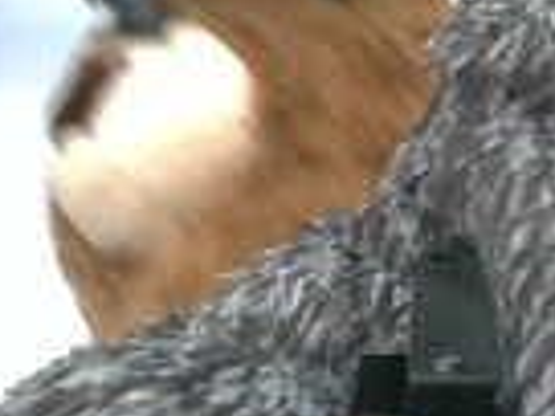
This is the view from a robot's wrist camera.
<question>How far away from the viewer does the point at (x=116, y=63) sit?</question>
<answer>8.4 in.</answer>
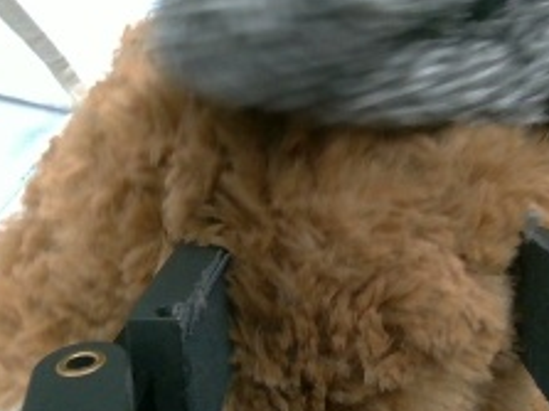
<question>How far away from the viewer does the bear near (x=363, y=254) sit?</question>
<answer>3.4 in.</answer>
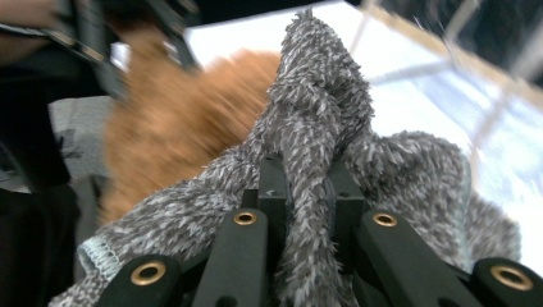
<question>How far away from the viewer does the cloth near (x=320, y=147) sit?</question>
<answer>3.5 in.</answer>
